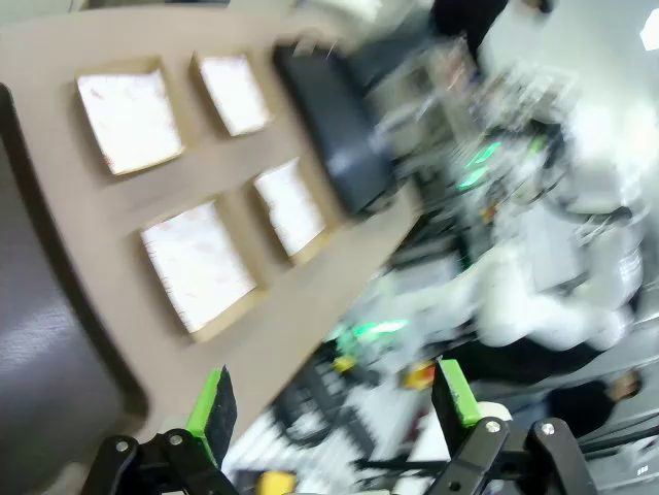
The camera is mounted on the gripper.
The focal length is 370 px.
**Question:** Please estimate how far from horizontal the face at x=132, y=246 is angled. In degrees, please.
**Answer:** around 0°

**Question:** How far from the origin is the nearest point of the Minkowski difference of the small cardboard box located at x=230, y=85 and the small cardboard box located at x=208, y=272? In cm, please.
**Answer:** around 10.2 centimeters

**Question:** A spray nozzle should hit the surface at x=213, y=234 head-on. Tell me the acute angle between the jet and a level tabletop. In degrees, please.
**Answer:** around 89°

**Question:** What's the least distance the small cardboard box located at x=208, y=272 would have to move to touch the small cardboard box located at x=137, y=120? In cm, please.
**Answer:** around 6.1 centimeters

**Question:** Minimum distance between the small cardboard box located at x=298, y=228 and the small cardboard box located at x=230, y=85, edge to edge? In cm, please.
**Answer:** around 6.4 centimeters

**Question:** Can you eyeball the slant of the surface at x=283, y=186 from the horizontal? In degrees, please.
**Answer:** around 3°

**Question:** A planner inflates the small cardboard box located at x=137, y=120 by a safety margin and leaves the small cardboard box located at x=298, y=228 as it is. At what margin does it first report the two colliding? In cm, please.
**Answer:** around 10.9 centimeters

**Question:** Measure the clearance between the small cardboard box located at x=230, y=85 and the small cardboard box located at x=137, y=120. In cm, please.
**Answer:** around 4.4 centimeters

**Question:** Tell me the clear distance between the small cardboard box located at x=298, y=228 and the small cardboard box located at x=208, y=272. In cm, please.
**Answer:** around 5.4 centimeters

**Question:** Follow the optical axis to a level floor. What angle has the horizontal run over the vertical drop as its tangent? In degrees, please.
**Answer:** around 54°

